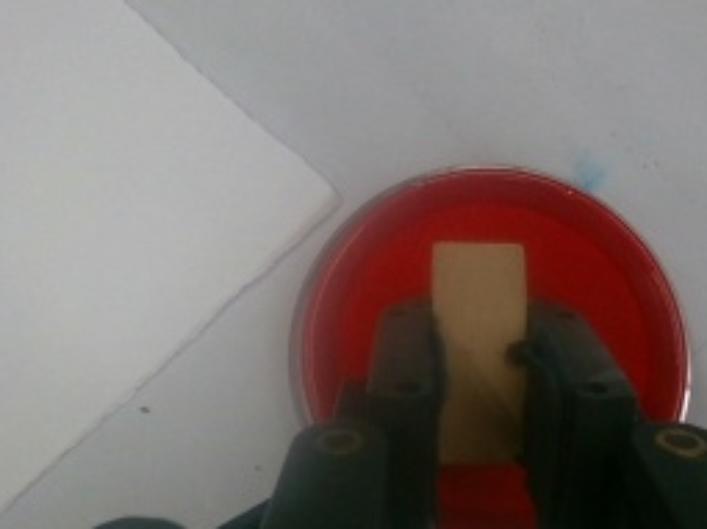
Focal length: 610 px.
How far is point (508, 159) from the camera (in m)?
0.142
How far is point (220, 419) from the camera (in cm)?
12.6
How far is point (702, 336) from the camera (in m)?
0.135
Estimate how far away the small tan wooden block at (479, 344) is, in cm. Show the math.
True span ≈ 3.3 cm
Opposite edges: (479, 245), (479, 461)
Apparent span = 461 - 245 = 216 px
Distance = focal length * true span / apparent span = 610 * 3.3 / 216 = 9.3 cm
